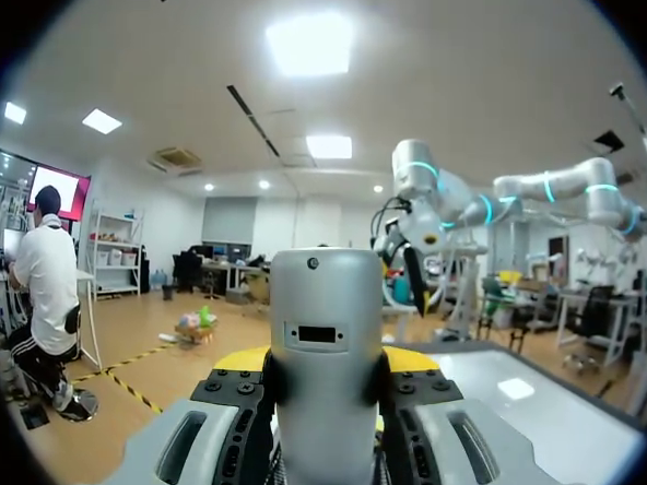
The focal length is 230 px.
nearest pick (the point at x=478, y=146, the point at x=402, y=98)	the point at x=402, y=98
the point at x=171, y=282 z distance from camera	4.54 m
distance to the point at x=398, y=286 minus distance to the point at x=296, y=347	1.36 m
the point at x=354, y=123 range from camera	2.54 m
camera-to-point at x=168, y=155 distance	3.23 m
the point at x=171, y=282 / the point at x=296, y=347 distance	5.79 m
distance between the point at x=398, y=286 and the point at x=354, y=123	2.06 m
